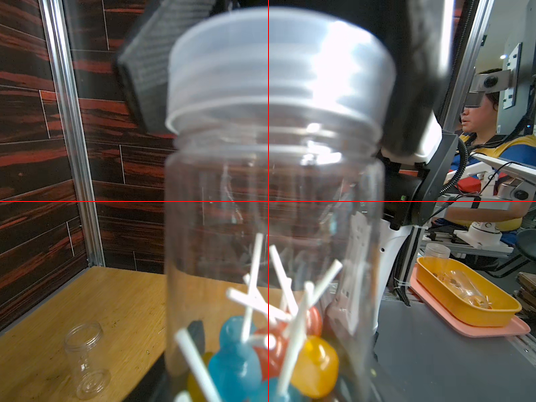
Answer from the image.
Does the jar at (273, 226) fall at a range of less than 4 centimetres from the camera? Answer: no
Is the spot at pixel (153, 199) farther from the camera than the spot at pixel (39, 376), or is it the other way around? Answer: the spot at pixel (153, 199)
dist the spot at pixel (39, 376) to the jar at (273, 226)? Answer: 63.8 centimetres
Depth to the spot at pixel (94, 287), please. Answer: 62.6 centimetres
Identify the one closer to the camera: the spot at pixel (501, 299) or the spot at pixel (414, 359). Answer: the spot at pixel (414, 359)
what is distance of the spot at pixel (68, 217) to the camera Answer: 65.3 centimetres
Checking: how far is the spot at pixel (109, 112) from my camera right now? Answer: 63.6 centimetres
